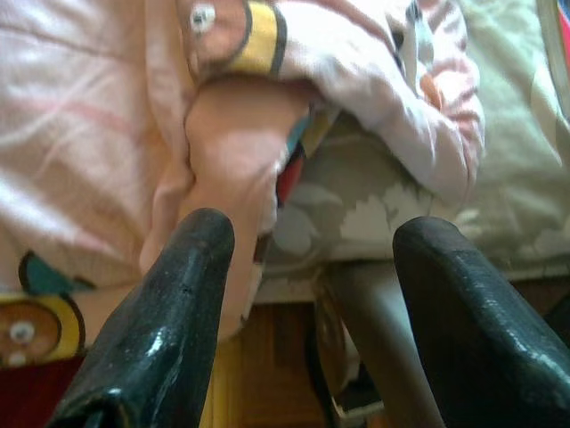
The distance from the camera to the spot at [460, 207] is 10 in.
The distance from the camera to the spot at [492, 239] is 11 in.
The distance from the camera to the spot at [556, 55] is 10 in.
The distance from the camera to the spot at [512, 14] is 11 in.
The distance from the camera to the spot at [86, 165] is 8 in.
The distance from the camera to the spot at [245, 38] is 6 in.
